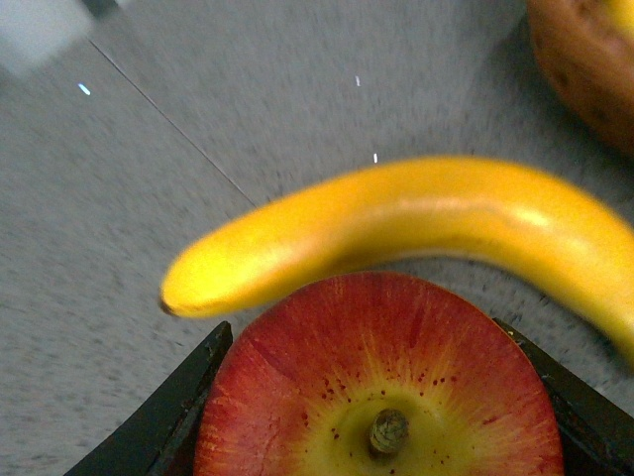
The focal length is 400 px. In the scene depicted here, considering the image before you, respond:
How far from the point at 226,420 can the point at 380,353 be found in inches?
1.07

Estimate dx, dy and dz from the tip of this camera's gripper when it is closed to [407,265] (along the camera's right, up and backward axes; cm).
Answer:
(3.1, 1.2, -7.3)

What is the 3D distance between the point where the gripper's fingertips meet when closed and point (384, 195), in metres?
0.06

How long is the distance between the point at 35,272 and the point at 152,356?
0.291ft

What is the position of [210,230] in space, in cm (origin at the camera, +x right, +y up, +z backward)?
(-5.4, 0.7, -20.1)

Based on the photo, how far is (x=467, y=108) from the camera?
0.669ft

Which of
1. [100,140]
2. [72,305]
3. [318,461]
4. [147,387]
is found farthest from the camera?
[100,140]

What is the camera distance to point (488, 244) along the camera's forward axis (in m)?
0.15

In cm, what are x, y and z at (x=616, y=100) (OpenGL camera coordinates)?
(10.3, 4.9, -13.5)

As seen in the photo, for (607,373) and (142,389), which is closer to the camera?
(607,373)

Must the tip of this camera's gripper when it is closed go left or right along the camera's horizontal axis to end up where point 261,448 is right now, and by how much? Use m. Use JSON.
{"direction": "left", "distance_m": 0.017}

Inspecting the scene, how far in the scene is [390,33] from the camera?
9.22 inches

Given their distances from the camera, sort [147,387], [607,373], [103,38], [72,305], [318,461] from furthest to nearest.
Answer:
[103,38] > [72,305] > [147,387] > [607,373] > [318,461]

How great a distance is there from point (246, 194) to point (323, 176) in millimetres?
41

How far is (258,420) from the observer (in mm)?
62

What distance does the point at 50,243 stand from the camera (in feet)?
0.71

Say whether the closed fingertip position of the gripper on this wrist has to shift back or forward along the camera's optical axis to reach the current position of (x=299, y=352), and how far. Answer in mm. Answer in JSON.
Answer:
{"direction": "back", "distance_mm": 36}

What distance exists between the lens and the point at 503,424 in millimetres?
61

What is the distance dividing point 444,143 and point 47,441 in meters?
0.23

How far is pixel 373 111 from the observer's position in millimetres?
213

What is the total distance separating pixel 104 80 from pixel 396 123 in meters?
0.20

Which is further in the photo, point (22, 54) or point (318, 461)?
point (22, 54)

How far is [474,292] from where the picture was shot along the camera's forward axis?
0.545ft

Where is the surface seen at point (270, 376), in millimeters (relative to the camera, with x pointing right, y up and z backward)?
(-7, -22, -65)

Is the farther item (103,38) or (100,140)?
(103,38)

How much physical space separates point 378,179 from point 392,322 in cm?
9.3

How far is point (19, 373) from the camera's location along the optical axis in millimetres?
187
